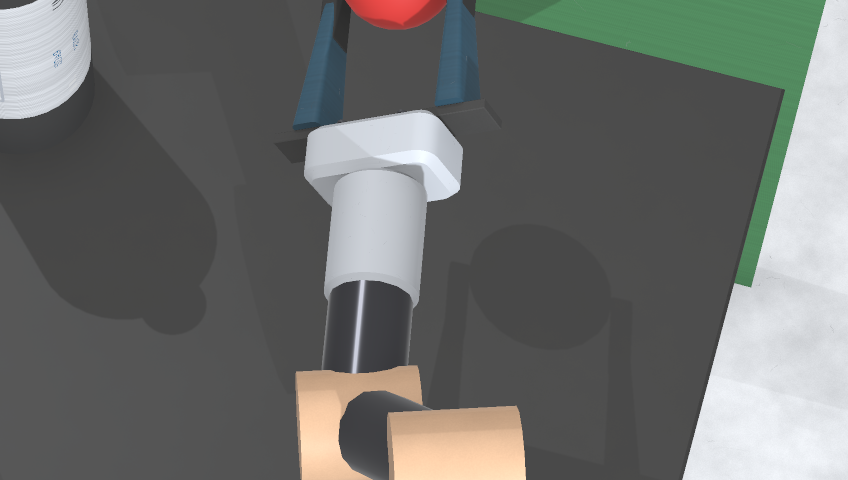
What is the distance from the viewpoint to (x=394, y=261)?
164.0 cm

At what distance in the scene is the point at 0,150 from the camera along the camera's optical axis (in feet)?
6.248

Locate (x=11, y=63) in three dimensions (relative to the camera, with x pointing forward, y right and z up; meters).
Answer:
(1.819, -0.229, 0.098)

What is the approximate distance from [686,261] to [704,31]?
42.8 cm

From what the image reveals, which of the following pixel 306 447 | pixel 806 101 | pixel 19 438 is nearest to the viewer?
pixel 306 447

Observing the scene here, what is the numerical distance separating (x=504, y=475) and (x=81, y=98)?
1.634 ft

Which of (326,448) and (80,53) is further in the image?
(80,53)

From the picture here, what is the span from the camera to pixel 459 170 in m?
1.687

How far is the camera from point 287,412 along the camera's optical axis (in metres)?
1.832

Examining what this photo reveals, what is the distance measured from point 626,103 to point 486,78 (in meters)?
0.084

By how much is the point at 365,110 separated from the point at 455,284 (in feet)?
0.415

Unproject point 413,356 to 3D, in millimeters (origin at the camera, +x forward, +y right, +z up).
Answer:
(1852, -6, -66)

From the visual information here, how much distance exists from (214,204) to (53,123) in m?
0.104

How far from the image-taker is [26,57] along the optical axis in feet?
5.962

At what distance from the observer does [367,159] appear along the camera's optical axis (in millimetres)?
1668

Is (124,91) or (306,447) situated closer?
(306,447)

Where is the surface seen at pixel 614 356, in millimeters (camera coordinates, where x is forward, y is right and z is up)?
(1856, 108, -66)

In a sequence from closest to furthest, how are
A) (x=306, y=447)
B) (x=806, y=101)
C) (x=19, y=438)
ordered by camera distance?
(x=306, y=447) < (x=19, y=438) < (x=806, y=101)

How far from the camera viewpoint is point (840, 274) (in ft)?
8.470

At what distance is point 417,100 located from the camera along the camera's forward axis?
76.12 inches

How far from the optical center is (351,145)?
167.6 cm

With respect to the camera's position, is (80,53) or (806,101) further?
(806,101)

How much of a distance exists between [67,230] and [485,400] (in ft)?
0.858
